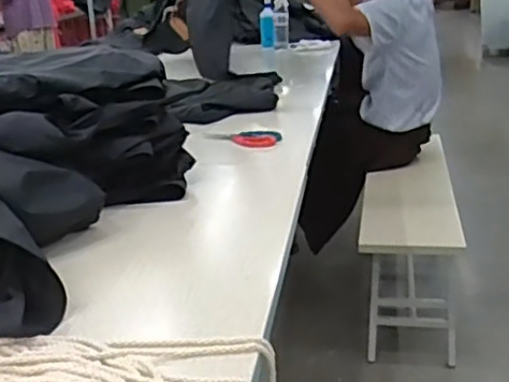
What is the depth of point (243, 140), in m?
1.475
